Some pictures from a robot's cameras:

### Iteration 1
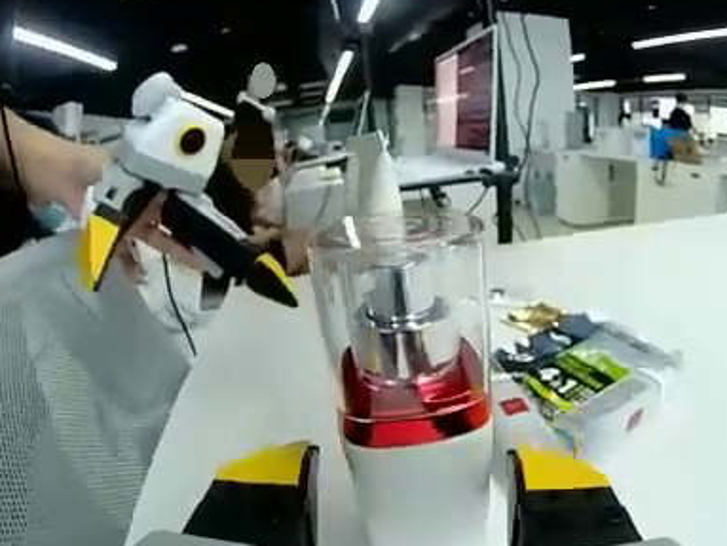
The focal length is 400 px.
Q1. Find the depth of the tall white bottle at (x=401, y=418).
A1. 8.5 cm

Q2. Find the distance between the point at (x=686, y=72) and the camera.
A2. 361.1 cm


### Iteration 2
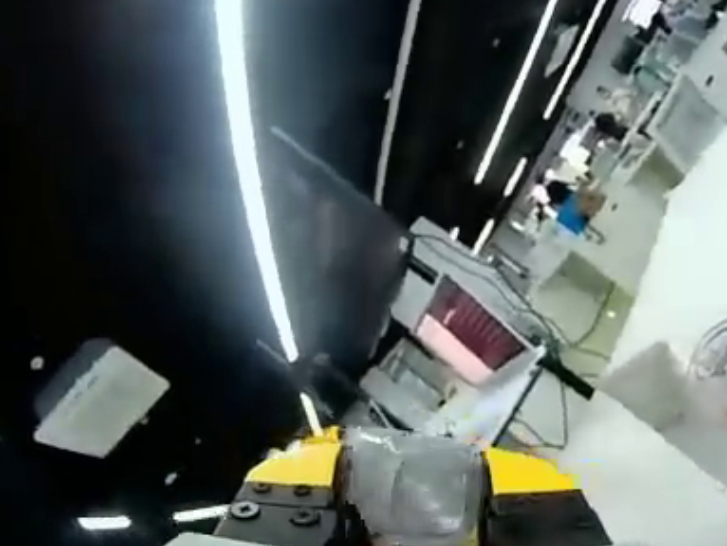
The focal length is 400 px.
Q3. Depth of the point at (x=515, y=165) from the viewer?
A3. 544.9 cm

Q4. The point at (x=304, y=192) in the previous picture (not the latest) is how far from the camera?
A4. 186.1 cm


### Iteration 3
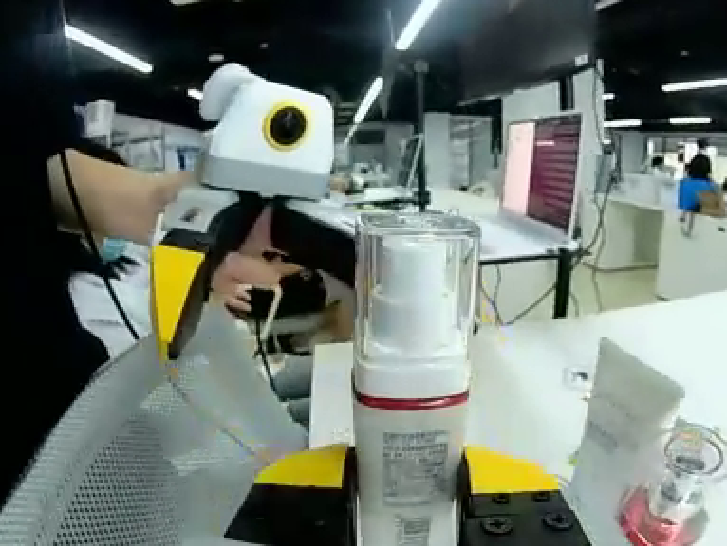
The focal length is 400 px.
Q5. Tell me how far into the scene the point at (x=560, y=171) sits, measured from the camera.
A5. 66.4 cm

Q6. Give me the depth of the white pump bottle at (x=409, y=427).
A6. 9.3 cm

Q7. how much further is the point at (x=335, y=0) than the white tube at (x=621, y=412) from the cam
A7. 303.9 cm

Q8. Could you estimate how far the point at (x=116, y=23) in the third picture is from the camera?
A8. 289.0 cm

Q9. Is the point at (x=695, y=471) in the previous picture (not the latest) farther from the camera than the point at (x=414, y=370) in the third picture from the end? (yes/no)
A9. yes

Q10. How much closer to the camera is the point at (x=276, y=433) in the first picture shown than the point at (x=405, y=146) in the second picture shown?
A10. 384.4 cm

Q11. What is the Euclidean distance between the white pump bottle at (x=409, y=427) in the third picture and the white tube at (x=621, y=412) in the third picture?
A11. 12.9 cm

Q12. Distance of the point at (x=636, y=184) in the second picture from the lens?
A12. 211.7 cm

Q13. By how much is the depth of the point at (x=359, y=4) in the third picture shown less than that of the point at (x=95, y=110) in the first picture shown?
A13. 114.1 cm

